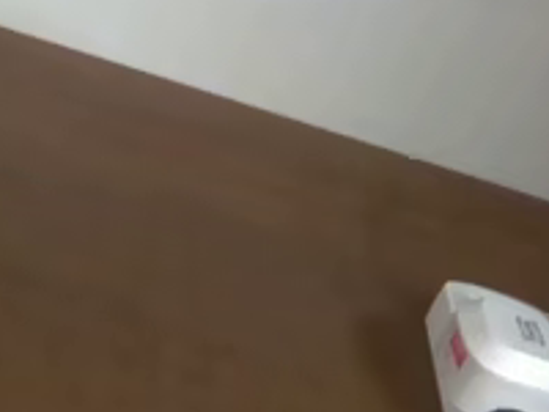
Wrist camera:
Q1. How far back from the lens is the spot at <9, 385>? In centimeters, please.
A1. 33.6 cm

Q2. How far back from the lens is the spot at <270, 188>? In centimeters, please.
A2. 54.8 cm

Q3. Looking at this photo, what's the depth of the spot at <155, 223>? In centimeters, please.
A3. 46.9 cm

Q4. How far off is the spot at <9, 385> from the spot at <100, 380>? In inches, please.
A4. 1.5 in

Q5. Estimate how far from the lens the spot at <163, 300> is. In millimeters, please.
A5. 418 mm

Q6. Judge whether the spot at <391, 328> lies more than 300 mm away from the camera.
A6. yes

